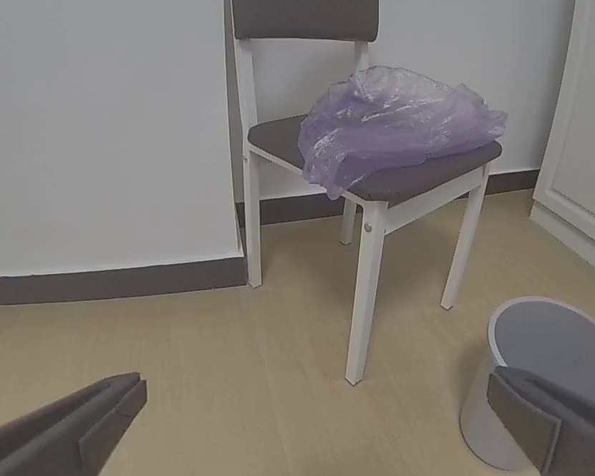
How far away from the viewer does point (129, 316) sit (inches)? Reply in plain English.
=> It's 33.6 inches away.
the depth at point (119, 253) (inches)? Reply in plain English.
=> About 33.7 inches.
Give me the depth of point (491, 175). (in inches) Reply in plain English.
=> Somewhere near 53.6 inches.
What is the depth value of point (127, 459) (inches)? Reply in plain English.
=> Maybe 22.4 inches.
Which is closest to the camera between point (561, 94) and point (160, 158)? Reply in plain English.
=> That would be point (160, 158).
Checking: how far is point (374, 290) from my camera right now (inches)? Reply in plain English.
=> About 23.3 inches from the camera.
